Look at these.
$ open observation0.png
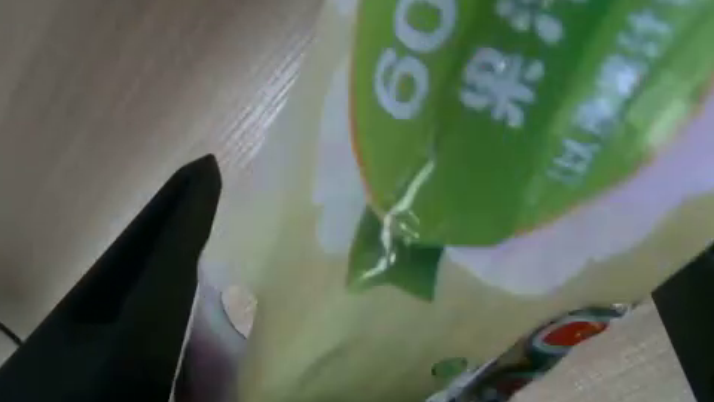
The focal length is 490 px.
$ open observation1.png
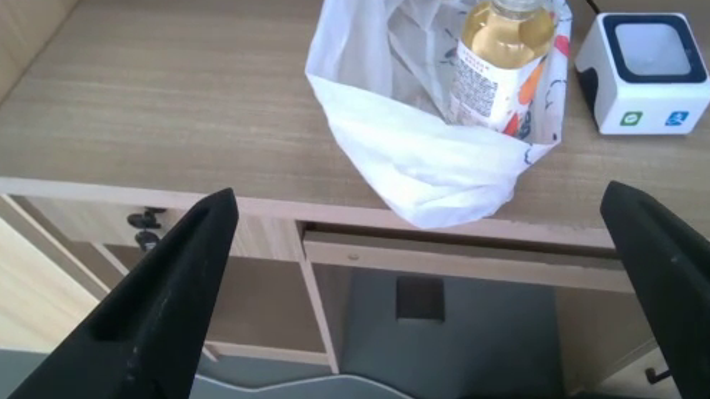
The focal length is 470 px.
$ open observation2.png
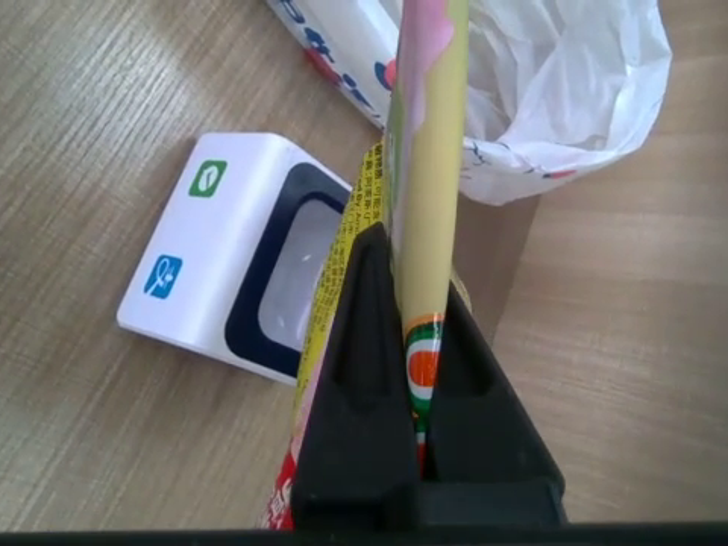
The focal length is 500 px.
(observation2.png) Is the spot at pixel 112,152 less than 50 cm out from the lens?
Yes.
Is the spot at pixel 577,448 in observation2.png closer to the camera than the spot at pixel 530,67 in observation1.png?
No.
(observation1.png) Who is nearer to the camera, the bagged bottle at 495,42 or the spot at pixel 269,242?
bagged bottle at 495,42
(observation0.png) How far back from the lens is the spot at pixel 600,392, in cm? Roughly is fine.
23
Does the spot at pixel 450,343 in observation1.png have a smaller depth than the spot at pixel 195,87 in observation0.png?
No.
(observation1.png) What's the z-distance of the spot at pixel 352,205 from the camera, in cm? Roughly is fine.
43
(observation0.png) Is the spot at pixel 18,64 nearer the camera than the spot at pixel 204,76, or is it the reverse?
spot at pixel 204,76
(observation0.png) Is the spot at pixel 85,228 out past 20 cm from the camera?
Yes.
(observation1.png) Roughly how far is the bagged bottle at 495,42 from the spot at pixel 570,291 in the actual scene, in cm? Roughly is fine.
85
